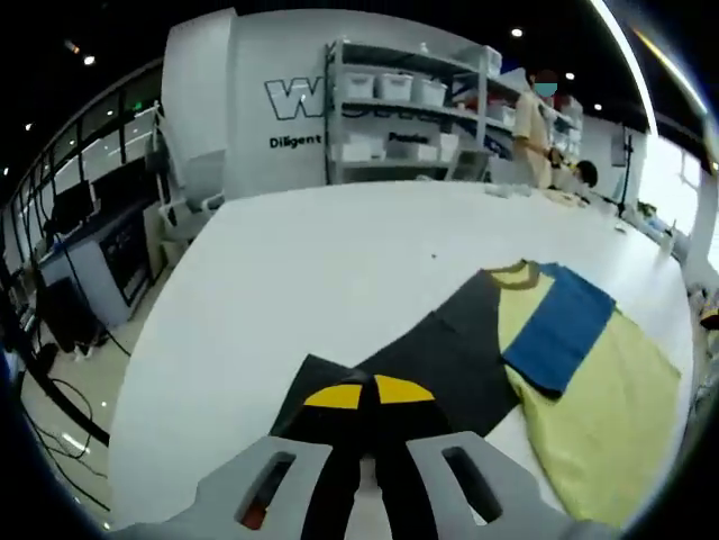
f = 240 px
1. From where this photo was taken, how far away is pixel (322,345)?
~24.0 centimetres
2. From where this photo was taken, how far away is pixel (230,434)?
~14.4 centimetres
3. From where this photo was taken, how far away is pixel (172,277)?
~34.4 centimetres
4. From where this photo was taken, how far away is pixel (353,119)?
~216.8 centimetres
5. From where this photo was taken, how far away is pixel (240,149)?
~192.1 centimetres
